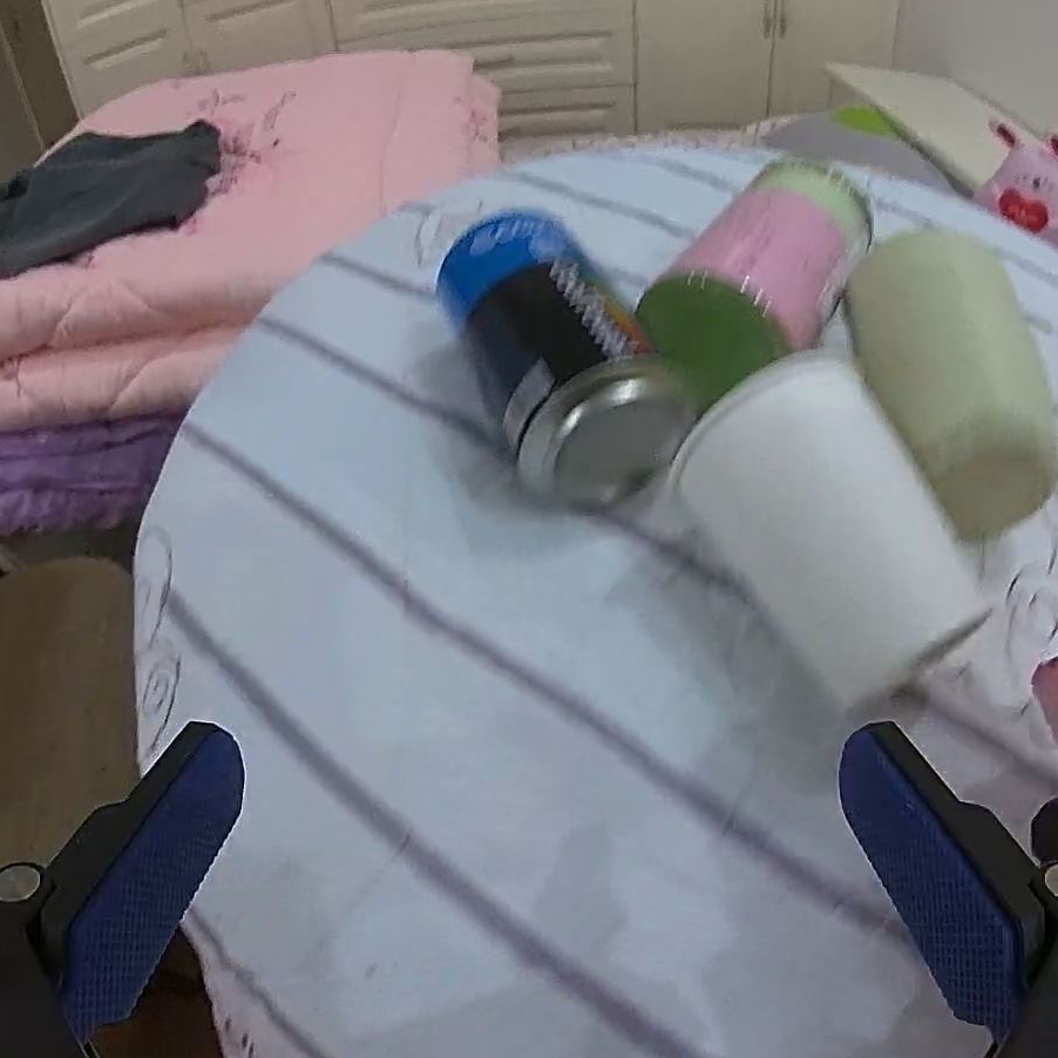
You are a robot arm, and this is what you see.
Does a rightward nudge carry the white paper cup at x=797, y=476 away from the centre or toward the centre of the image?
Answer: away from the centre
For the white paper cup to be deleted by the crop, which half of the frame should be trimmed off, left or right?
Answer: right
